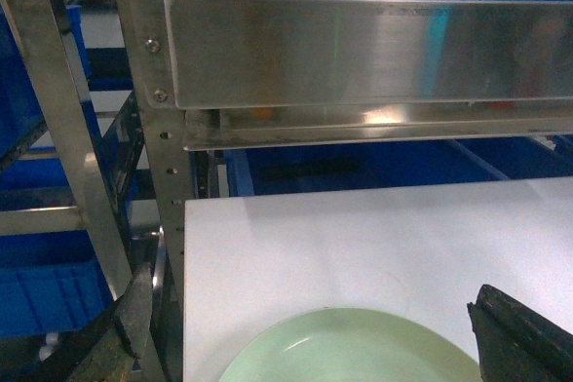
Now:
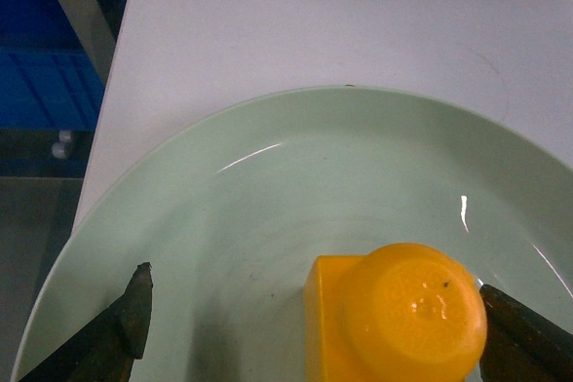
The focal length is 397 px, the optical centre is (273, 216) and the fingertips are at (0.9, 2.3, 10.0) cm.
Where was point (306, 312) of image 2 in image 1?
out of view
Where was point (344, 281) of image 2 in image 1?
out of view
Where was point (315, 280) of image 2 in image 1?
out of view
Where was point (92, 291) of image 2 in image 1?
out of view
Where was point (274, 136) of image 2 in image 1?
[292, 340]
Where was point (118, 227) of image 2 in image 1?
out of view
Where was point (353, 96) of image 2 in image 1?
[329, 313]
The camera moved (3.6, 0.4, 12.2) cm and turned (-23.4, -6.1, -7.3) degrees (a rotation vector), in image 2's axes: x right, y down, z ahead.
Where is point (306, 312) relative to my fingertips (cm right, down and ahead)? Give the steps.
In image 1: out of view, so can't triangulate
Depth by eye ≈ 10.8 cm
Right of the camera = (x - centre x) * depth / focal length = (306 - 273) * 10.8 / 397 = 0.9 cm
Down from the camera = (y - centre y) * depth / focal length = (312 - 216) * 10.8 / 397 = 2.6 cm
Offset = (right, down, depth) - fingertips = (0.9, 2.6, 10.8) - (0.9, 2.3, 10.0) = (0.0, 0.3, 0.8) cm
Between the fingers? yes
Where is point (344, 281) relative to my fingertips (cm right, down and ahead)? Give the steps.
In image 1: out of view, so can't triangulate
Depth by eye ≈ 8.2 cm
Right of the camera = (x - centre x) * depth / focal length = (344 - 273) * 8.2 / 397 = 1.5 cm
Down from the camera = (y - centre y) * depth / focal length = (281 - 216) * 8.2 / 397 = 1.3 cm
Offset = (right, down, depth) - fingertips = (1.5, 1.3, 8.2) - (0.9, 2.3, 10.0) = (0.6, -1.0, -1.8) cm
Between the fingers? maybe
